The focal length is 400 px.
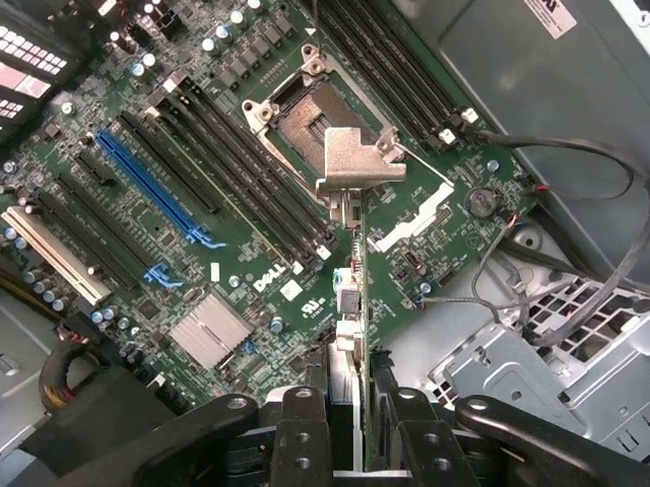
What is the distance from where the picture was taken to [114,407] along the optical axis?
24.1cm

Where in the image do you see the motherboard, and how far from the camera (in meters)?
(244,279), 0.293 meters

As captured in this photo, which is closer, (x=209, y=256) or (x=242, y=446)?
(x=242, y=446)

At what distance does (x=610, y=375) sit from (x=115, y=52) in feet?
1.223

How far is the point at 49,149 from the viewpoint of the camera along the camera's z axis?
276mm

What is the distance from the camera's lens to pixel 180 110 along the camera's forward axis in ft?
0.881

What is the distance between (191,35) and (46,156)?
13.2cm

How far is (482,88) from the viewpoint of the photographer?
260mm

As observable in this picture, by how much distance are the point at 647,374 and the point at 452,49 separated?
22.8 cm

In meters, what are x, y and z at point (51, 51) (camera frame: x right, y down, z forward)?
(-0.166, -0.120, 0.240)

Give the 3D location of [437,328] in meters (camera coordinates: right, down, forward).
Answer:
(0.091, 0.064, 0.319)

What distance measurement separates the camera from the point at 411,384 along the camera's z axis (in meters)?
0.325

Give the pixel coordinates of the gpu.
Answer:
(352, 303)

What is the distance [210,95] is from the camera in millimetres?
274

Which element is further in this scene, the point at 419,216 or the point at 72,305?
the point at 72,305

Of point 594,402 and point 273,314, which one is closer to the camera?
point 594,402

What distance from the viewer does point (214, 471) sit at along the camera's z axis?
0.100m

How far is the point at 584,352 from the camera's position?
0.240 metres

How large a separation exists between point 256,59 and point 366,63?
0.075m
